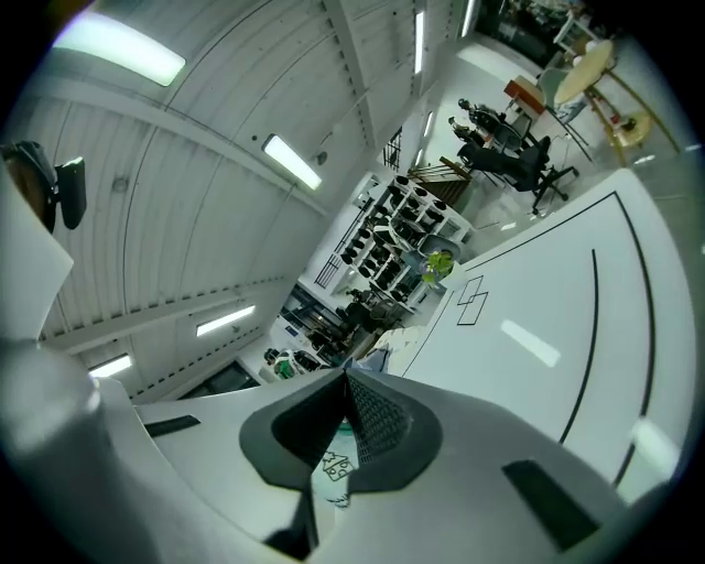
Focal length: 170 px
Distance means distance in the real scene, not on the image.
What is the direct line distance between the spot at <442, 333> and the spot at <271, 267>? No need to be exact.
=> Approx. 3.5 metres.
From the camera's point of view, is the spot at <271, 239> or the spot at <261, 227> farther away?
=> The spot at <271, 239>.
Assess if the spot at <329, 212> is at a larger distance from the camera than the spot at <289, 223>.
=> Yep.
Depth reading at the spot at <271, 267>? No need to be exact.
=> Approx. 3.3 metres.
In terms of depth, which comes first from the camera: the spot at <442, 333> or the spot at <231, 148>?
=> The spot at <442, 333>.
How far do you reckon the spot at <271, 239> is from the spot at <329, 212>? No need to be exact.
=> Approx. 1.6 metres.
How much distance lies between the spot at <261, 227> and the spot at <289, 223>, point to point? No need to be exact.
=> Approx. 0.6 metres.
